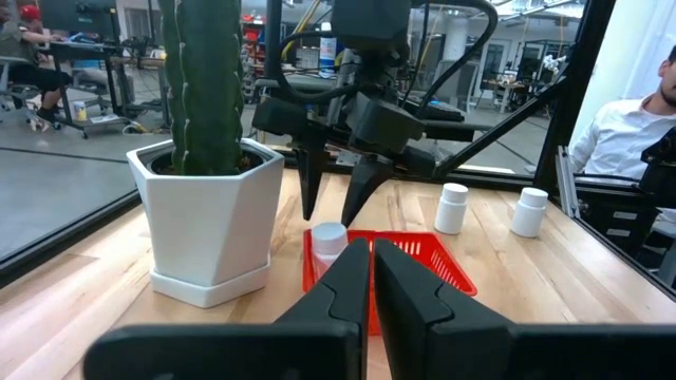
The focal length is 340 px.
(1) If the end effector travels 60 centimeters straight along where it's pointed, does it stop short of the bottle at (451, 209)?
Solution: nope
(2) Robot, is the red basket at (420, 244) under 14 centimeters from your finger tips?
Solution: nope
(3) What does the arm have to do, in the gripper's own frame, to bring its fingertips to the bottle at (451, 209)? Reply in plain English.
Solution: The fingertips will meet the bottle at (451, 209) after a gripper-frame move of 15.9 centimeters to the right, 14.9 centimeters down and 39.2 centimeters forward.
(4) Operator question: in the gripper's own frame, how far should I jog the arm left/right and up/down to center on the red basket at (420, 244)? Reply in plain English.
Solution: It's 8.8 centimeters to the right and 14.9 centimeters down in the gripper's frame.
